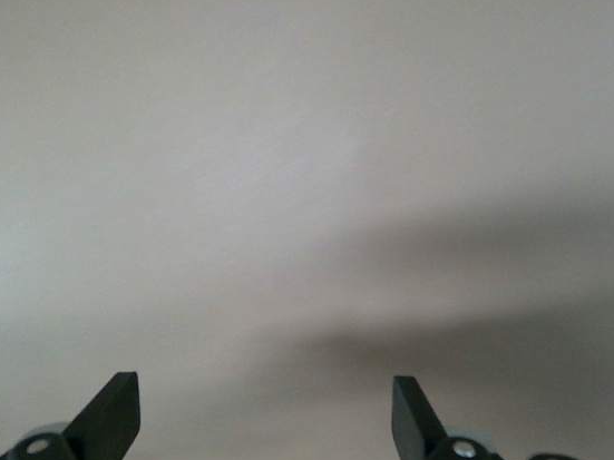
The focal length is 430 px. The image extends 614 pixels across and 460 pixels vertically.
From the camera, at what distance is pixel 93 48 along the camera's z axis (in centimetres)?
25.7

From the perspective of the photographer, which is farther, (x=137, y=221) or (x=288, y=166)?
(x=137, y=221)

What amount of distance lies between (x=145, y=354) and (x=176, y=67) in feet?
0.580

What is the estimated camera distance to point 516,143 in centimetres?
21.7

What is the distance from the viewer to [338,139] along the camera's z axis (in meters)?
0.234

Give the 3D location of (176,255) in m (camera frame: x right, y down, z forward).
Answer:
(-0.079, 0.016, 0.259)

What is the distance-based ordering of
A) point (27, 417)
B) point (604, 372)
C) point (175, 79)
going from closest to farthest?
point (604, 372)
point (175, 79)
point (27, 417)

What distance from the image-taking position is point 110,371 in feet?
0.903

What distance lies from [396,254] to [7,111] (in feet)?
0.860

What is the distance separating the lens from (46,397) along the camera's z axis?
28.8cm

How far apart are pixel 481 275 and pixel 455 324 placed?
30 mm

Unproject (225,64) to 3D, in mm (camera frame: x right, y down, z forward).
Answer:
(-46, -94, 243)

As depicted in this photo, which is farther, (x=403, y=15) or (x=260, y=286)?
(x=260, y=286)

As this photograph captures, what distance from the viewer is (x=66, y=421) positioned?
0.285 metres

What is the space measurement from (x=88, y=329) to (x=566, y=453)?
0.286 meters

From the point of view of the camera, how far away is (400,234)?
0.232 meters

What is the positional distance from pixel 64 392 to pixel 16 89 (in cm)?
20.2

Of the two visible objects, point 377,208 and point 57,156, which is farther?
point 57,156

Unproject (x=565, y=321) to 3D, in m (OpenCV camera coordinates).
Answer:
(0.131, 0.046, 0.220)

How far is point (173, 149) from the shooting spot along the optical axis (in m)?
0.253

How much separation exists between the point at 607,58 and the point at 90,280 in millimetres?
311

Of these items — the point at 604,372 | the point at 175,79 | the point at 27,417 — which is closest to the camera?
the point at 604,372

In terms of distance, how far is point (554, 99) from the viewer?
0.696 ft
